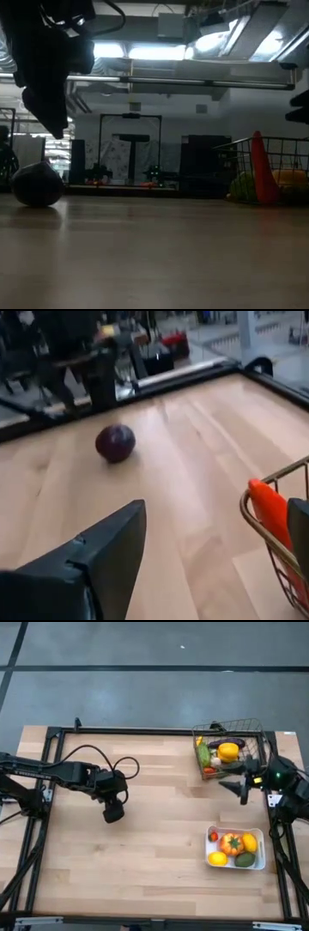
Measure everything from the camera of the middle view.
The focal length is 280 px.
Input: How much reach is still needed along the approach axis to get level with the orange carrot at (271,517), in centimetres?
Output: Around 4.7 centimetres
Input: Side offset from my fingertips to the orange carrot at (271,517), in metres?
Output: 0.039 metres right
